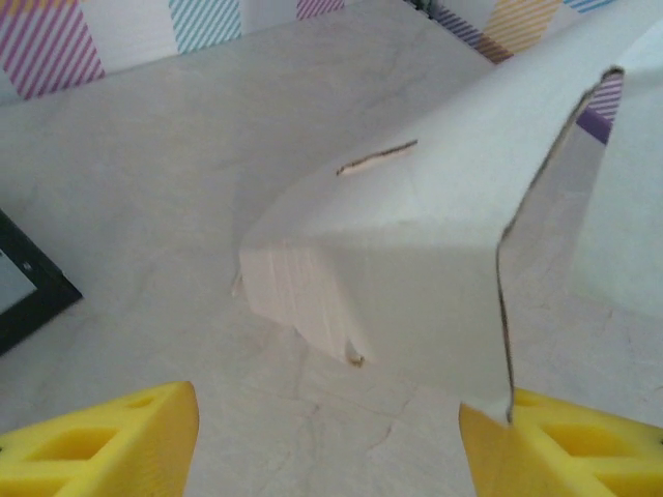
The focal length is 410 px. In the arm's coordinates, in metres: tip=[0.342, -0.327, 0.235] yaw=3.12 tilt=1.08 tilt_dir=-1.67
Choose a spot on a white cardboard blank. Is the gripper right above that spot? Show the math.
White cardboard blank: at (374, 259)
Going straight down, the gripper lands at: (282, 489)
Gap right in the image ≈ 0.004 m
Gap up in the image ≈ 0.017 m
Image right, in the arm's axes = (cos(yaw), sin(yaw)) = (cos(3.12), sin(3.12)) = (-1.000, 0.022)
Image up, in the arm's axes = (-sin(yaw), cos(yaw)) = (-0.022, -1.000)
Move = gap right * image right + gap up * image up = 0.004 * (-1.000, 0.022) + 0.017 * (-0.022, -1.000) = (-0.004, -0.017) m
Target = tip + move = (0.342, -0.327) + (-0.004, -0.017) = (0.338, -0.344) m
Distance to move = sqrt((-0.004)^2 + (-0.017)^2) = 0.017 m
Lined up (within 0.02 m)? 0.017 < 0.02, so yes
